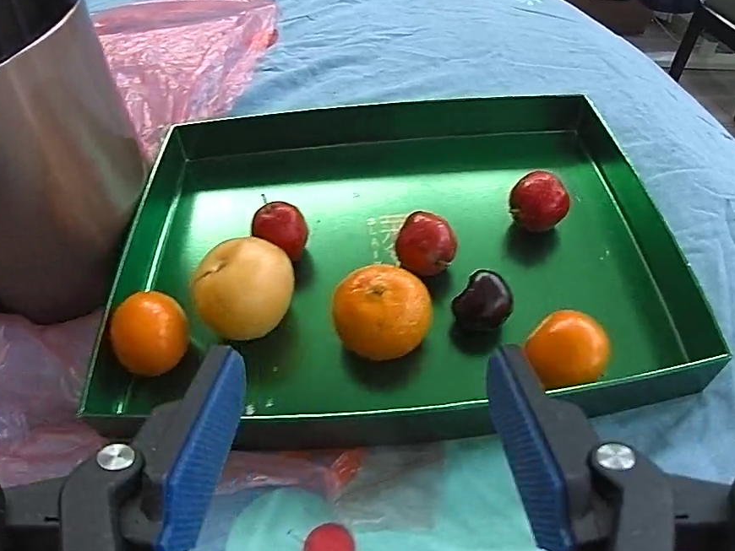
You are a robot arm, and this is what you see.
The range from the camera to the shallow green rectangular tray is 13 in.
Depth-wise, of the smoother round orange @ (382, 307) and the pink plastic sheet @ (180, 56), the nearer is the smoother round orange.
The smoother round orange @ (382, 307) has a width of 2 in.
